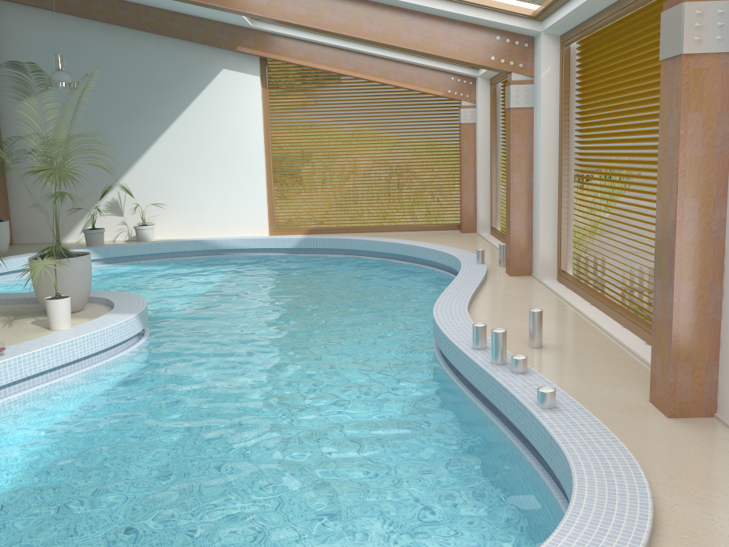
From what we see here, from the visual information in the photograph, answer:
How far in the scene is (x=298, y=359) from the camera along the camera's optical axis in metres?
6.77

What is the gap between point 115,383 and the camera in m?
6.19

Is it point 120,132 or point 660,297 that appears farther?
point 120,132

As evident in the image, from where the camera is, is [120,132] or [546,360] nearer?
[546,360]

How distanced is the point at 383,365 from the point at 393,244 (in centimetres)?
625

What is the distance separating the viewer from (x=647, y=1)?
5913 mm

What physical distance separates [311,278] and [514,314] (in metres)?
4.54

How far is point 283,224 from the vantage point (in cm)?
2487

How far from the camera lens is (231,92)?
46.4 ft

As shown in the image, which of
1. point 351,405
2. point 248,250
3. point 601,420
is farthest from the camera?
point 248,250

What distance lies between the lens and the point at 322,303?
9.26 m

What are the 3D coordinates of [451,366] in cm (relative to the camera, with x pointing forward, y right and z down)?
(642, 80, 85)

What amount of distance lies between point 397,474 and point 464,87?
10794mm

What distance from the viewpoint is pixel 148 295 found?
399 inches

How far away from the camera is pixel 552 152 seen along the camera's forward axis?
8695 mm

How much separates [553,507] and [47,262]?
525 centimetres

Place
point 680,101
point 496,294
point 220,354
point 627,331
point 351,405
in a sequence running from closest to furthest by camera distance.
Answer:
point 680,101 < point 351,405 < point 627,331 < point 220,354 < point 496,294

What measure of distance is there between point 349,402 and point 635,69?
4311 mm

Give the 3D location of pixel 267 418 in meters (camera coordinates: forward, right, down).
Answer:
(5.28, -0.73, 1.09)

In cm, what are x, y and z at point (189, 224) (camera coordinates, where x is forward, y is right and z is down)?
(1461, -367, -102)

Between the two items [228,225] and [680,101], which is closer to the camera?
[680,101]

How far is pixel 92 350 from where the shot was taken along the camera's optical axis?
6.69m

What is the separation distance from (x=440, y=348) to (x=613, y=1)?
3.62 m
